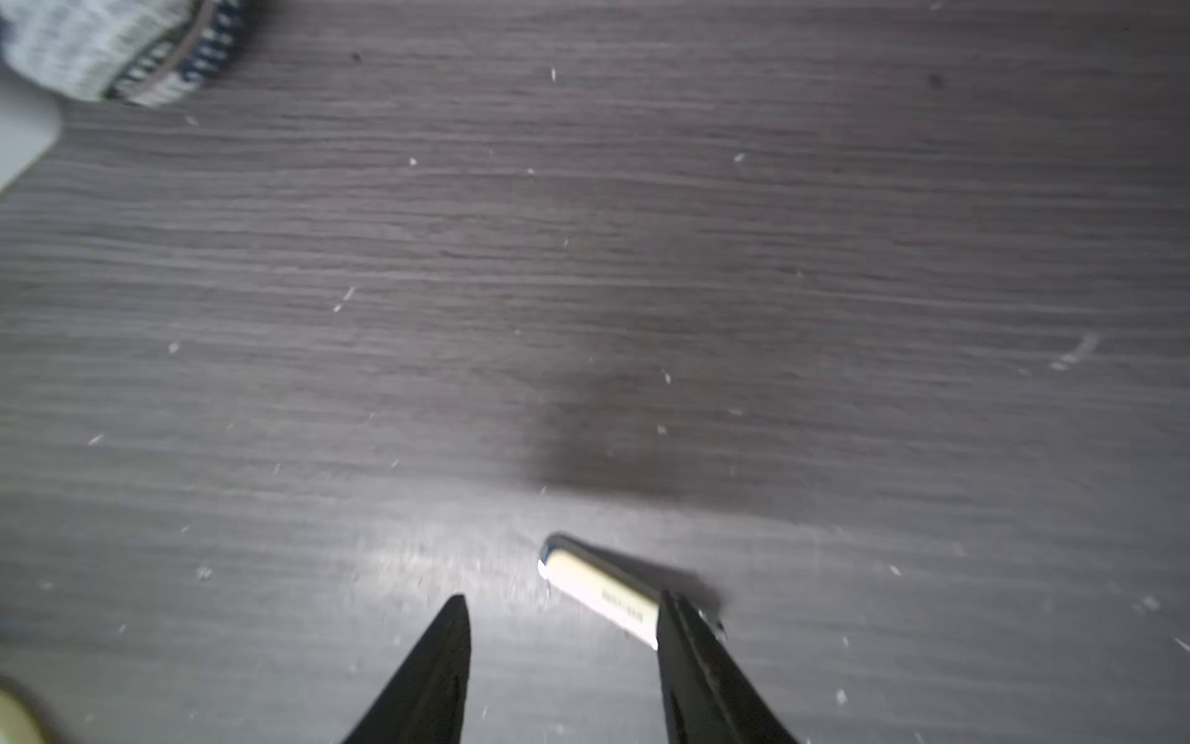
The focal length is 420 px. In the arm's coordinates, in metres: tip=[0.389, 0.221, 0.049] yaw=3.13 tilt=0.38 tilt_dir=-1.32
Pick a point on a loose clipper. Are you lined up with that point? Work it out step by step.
Loose clipper: at (598, 596)
Going straight down, the gripper lands at: (595, 539)
Gap right in the image ≈ 0.001 m
Gap up in the image ≈ -0.014 m
Image right, in the arm's axes = (cos(yaw), sin(yaw)) = (cos(3.13), sin(3.13)) = (-1.000, 0.012)
Image up, in the arm's axes = (-sin(yaw), cos(yaw)) = (-0.012, -1.000)
Move = gap right × image right + gap up × image up = 0.001 × (-1.000, 0.012) + (-0.014) × (-0.012, -1.000) = (-0.001, 0.014) m
New position = tip + move = (0.389, 0.221) + (-0.001, 0.014) = (0.388, 0.235) m
Distance to move = √((-0.001)² + 0.014²) = 0.014 m
Lined up (within 0.02 m)? 0.014 < 0.02, so yes
